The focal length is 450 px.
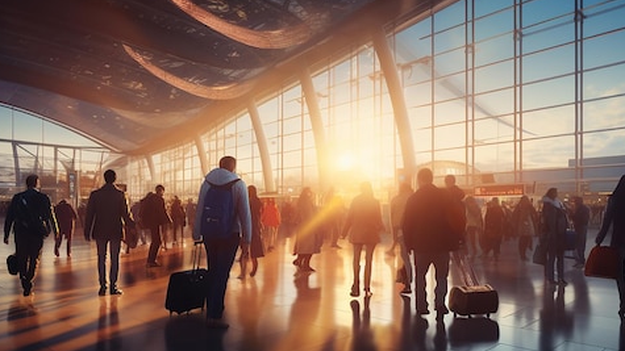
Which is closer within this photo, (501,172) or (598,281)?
(598,281)

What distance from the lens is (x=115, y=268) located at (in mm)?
6375

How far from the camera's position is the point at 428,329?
4.35 m

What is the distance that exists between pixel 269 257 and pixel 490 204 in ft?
18.4

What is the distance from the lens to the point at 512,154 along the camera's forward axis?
18099 mm

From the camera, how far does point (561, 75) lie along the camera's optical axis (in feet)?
55.5

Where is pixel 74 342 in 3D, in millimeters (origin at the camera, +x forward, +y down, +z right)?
(4097, 1498, -2118)

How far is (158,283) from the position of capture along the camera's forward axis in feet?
23.9

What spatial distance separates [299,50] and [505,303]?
67.3ft

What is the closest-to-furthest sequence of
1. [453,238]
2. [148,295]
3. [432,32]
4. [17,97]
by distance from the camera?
[453,238]
[148,295]
[432,32]
[17,97]

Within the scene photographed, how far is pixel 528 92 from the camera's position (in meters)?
17.7

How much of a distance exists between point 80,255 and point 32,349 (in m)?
8.55

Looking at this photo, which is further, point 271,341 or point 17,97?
point 17,97

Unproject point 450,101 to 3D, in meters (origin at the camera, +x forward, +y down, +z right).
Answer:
(20.16, -3.38, 6.36)

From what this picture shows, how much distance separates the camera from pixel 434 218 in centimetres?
482

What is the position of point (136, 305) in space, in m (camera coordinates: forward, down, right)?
(5.64, 1.62, -2.17)

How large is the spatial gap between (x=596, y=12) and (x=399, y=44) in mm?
8911

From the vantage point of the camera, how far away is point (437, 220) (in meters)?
4.82

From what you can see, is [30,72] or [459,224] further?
[30,72]

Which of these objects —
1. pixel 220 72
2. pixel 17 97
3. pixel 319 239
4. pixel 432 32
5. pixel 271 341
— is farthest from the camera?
pixel 17 97

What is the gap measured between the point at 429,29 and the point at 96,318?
2004cm

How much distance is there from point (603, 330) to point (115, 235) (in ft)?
19.7

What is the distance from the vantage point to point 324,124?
2641 cm
